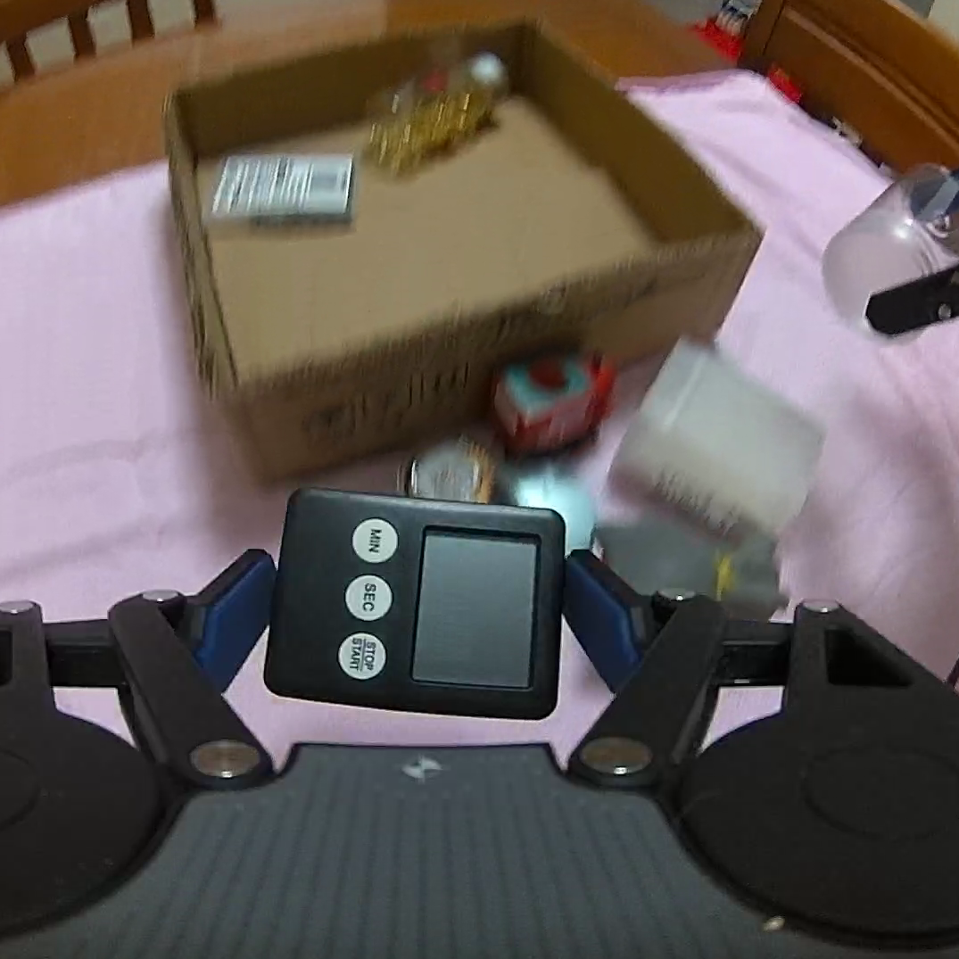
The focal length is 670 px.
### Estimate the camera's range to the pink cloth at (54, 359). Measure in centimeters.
32.8 cm

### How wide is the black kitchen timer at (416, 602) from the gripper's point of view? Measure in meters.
0.061 m

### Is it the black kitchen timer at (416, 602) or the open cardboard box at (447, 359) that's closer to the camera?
The black kitchen timer

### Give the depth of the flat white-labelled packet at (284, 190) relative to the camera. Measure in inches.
14.3 in

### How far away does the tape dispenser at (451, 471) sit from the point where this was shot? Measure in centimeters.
26.1 cm

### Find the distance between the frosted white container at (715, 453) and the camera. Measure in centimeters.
25.3 cm

